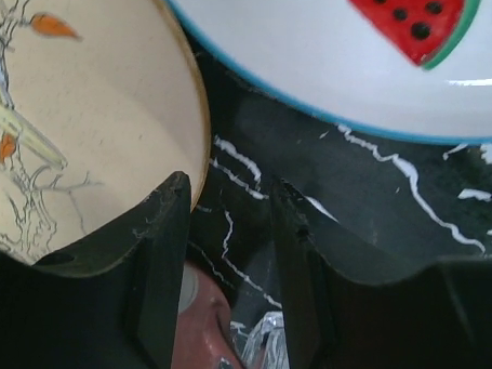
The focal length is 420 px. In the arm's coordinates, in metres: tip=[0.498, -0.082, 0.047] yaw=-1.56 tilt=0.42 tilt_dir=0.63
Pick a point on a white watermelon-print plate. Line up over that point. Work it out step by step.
White watermelon-print plate: at (399, 0)
Where the gripper would land: (250, 136)
Error right in the image ≈ 0.047 m
Error up in the image ≈ 0.062 m
Image right, in the arm's axes = (cos(yaw), sin(yaw)) = (cos(-1.56), sin(-1.56)) = (0.011, -1.000)
Image up, in the arm's axes = (-sin(yaw), cos(yaw)) = (1.000, 0.011)
Move = error right × image right + error up × image up = 0.047 × (0.011, -1.000) + 0.062 × (1.000, 0.011) = (0.063, -0.046) m
New position = tip + move = (0.498, -0.082) + (0.063, -0.046) = (0.561, -0.128) m
Length of the move = √(0.063² + (-0.046)²) = 0.078 m
Lined up to begin with (within 0.02 m)? 0.078 ≥ 0.02, so no
